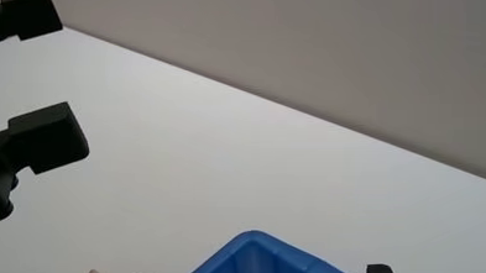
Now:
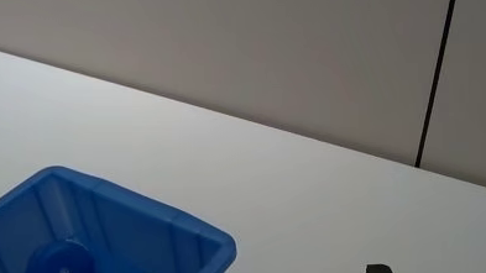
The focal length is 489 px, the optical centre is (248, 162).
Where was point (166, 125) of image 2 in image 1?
[356, 168]
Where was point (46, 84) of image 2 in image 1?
[216, 105]
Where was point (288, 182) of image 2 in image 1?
out of view
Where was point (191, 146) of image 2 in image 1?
[389, 199]
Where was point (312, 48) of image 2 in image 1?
out of view
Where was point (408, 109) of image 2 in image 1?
out of view
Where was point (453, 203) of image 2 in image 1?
out of view
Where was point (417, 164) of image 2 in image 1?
out of view
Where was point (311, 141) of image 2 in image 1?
out of view
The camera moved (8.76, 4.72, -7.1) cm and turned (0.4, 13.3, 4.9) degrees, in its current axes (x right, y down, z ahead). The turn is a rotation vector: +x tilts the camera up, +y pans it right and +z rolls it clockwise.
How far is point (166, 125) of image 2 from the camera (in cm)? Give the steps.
In image 1: (356, 168)
Lens distortion: small
Without the rotation = (356, 168) rotated by (-0.4, -13.3, -4.9) degrees = (241, 167)
Disparity in x = 241 - 166 = 75 px
Pixels from centre = 241 - 248 = -7 px
Depth = (focal length * move right - pixels from centre * move ahead) / disparity = (489 * 8.76 - (-7) * (-7.1)) / 75 = (4283.64 - 49.7) / 75 = 4233.94 / 75 = 56.5 cm
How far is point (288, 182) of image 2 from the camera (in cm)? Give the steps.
In image 1: out of view, so can't triangulate
Depth: about 47.5 cm
